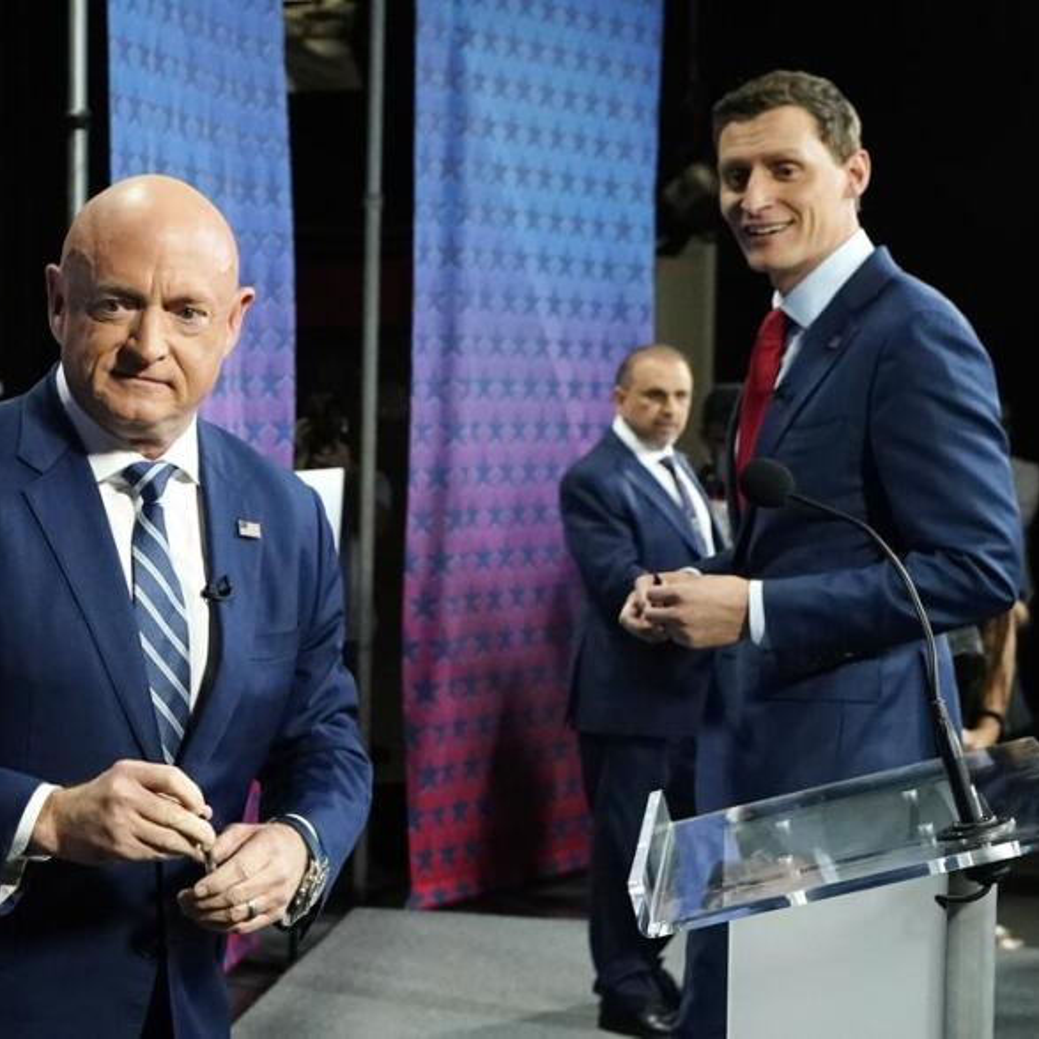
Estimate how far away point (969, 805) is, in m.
1.944
